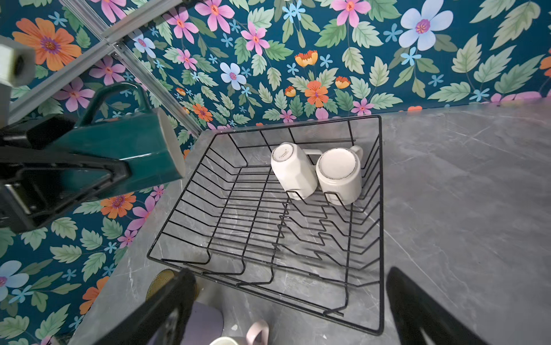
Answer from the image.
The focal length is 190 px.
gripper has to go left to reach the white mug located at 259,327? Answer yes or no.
yes
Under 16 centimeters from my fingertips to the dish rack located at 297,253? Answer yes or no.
no
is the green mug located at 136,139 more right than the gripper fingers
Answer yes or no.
no
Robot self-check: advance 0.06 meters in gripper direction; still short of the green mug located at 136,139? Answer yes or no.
yes
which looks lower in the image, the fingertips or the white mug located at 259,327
the white mug located at 259,327
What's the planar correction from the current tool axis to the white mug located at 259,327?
1.5 inches to the left and 9.3 inches down
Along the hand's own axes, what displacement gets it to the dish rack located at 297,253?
1.0 inches to the right, 9.6 inches down and 9.0 inches forward
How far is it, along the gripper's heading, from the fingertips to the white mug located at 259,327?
3.7 inches
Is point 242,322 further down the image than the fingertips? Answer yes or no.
yes
